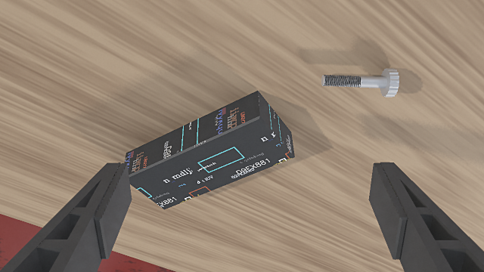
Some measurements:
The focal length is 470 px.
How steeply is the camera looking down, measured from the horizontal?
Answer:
approximately 43°
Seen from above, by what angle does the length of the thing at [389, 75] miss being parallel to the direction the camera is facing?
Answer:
approximately 84°
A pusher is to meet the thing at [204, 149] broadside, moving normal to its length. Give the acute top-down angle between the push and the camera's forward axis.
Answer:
approximately 32°
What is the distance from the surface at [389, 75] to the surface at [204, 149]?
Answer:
approximately 8.4 centimetres
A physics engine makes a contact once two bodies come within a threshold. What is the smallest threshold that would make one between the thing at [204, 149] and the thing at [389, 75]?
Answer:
approximately 2.6 centimetres
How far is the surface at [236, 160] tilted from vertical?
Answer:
approximately 90°
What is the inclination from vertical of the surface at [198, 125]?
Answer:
approximately 0°
